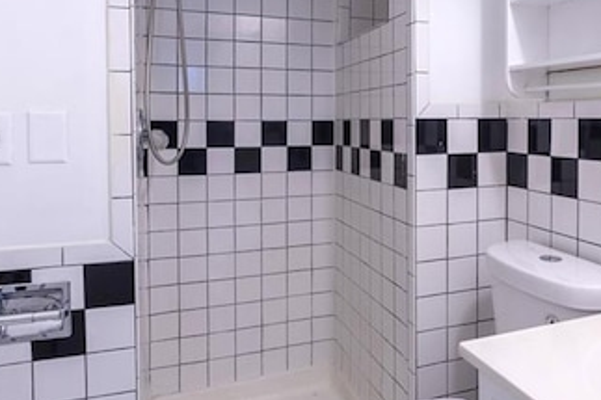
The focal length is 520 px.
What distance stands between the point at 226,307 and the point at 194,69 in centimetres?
105

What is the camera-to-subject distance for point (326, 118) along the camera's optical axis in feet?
7.99

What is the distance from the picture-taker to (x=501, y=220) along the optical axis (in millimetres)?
1695

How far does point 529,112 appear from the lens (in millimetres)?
1503

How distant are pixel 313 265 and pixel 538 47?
1462mm

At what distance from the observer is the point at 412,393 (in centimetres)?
174

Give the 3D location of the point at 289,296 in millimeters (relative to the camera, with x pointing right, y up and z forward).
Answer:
(-29, -433, 2506)

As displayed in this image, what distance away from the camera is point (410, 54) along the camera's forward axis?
1.59 metres

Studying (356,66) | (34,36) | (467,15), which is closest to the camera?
(34,36)

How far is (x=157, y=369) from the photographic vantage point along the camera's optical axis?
95.2 inches

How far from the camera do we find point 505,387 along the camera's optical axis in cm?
81

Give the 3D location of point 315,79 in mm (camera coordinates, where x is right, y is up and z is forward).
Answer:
(80, 574, 2395)

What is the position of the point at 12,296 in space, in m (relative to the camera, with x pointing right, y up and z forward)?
(-0.66, -0.22, 1.40)

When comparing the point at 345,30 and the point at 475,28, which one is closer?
the point at 475,28

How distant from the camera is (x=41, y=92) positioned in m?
1.35

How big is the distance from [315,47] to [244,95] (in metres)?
0.40

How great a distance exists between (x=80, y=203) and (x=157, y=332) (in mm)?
1139

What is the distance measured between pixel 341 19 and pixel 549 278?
5.23 feet

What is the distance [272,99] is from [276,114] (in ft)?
0.23

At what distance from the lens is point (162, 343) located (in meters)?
2.41

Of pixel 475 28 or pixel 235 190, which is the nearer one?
pixel 475 28

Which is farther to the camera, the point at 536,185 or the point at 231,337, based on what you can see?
the point at 231,337

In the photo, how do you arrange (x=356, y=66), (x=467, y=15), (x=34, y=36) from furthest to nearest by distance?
(x=356, y=66)
(x=467, y=15)
(x=34, y=36)
